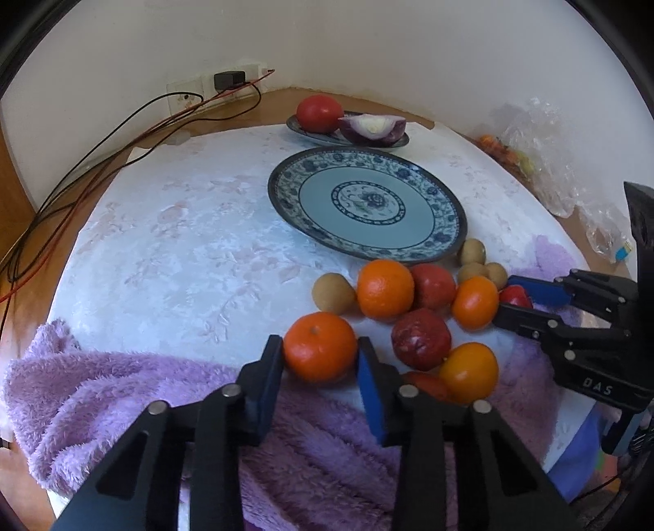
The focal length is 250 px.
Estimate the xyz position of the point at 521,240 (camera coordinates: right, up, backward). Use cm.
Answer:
(23.6, 4.6, -21.4)

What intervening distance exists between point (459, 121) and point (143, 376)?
2.382 feet

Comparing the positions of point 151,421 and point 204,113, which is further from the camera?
point 204,113

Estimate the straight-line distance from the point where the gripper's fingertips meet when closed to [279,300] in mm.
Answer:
37

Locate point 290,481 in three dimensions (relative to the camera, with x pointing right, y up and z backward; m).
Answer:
(-0.009, -0.075, -0.071)

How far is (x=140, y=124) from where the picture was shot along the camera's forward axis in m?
0.323

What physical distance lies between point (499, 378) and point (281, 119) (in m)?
0.468

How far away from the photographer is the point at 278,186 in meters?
0.198

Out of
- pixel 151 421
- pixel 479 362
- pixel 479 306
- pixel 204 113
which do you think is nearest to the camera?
pixel 151 421

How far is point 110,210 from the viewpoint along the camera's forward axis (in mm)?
199

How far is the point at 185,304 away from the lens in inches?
5.59

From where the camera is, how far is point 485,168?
306mm

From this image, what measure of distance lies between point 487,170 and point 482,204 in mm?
123

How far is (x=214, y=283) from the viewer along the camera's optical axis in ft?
0.503

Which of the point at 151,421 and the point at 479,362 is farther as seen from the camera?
the point at 479,362

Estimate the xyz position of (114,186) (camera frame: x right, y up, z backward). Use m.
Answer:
(-0.263, 0.123, -0.231)

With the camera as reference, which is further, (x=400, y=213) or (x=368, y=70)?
(x=368, y=70)

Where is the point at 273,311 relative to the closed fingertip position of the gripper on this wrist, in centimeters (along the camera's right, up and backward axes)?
(-2.5, 1.6, -1.4)

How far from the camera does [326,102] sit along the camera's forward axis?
0.279m

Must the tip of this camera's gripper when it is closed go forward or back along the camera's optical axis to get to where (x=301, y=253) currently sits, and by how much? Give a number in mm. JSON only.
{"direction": "forward", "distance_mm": 43}

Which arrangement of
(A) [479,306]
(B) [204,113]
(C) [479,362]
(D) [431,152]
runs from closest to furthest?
(C) [479,362]
(A) [479,306]
(D) [431,152]
(B) [204,113]

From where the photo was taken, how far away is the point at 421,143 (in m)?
0.336

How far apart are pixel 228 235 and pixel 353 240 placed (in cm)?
9.3

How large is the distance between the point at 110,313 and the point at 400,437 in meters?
0.184

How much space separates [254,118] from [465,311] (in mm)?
447

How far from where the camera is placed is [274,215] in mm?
197

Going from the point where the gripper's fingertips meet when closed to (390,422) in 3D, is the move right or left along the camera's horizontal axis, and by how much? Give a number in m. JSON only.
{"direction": "right", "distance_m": 0.023}
